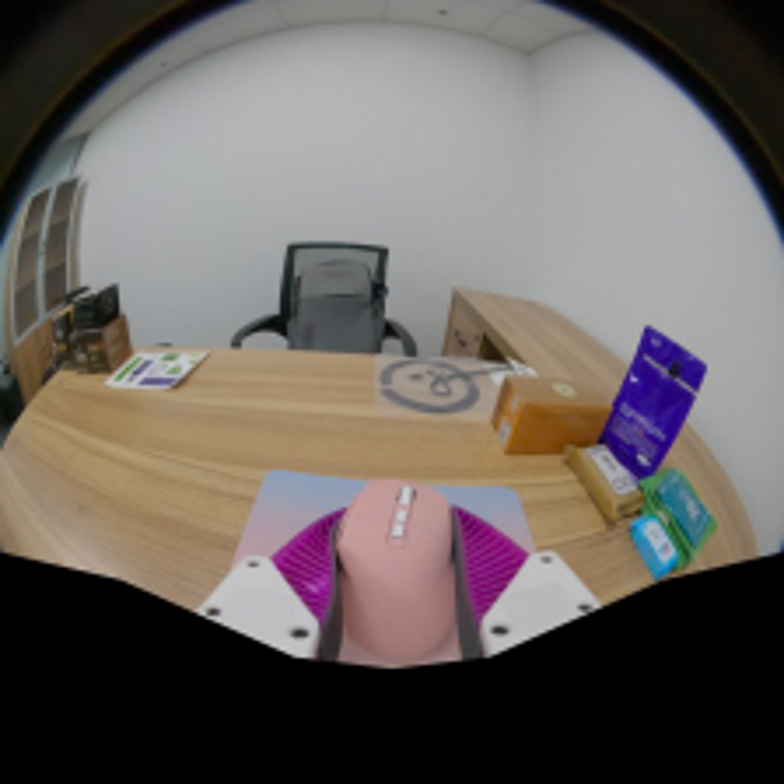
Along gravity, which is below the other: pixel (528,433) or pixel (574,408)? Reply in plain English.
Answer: The one that's lower is pixel (528,433).
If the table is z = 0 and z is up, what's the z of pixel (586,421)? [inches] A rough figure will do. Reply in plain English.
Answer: Measured up from the table, pixel (586,421) is at 2 inches.
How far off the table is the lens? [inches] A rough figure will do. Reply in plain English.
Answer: The camera is 9 inches above the table.
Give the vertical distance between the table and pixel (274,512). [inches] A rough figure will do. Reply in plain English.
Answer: Pixel (274,512) is 0 inches above the table.
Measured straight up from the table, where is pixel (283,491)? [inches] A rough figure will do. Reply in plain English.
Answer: Relative to the table, the height of pixel (283,491) is 0 inches.
